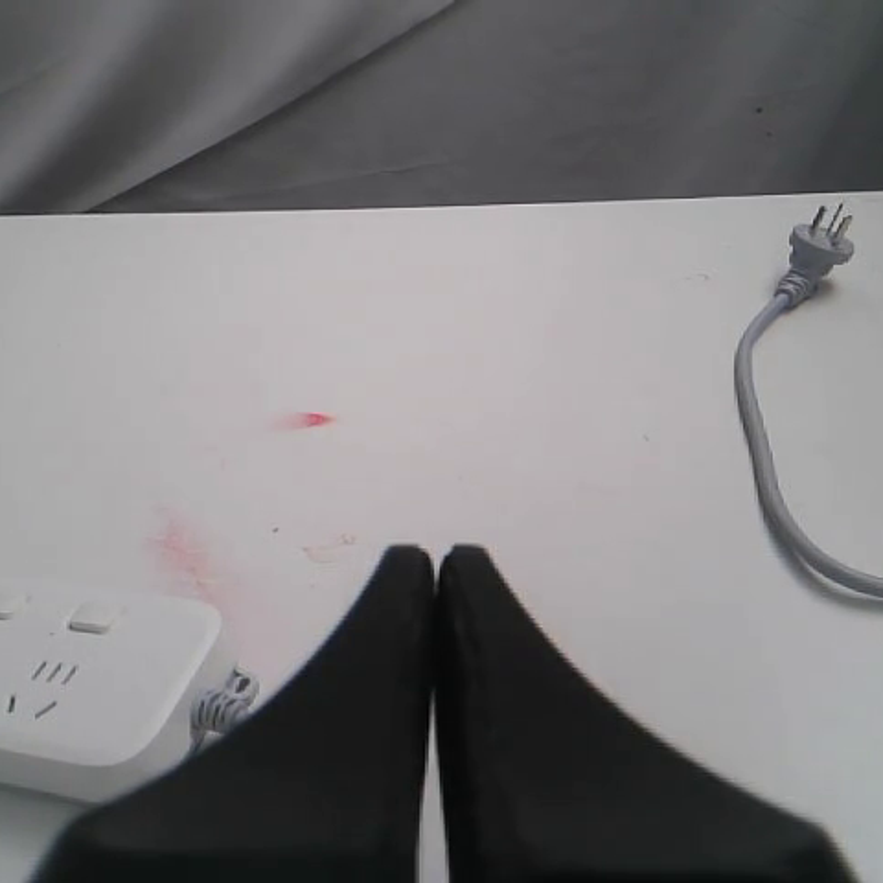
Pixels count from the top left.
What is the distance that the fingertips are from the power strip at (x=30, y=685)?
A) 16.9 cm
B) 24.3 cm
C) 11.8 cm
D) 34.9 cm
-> B
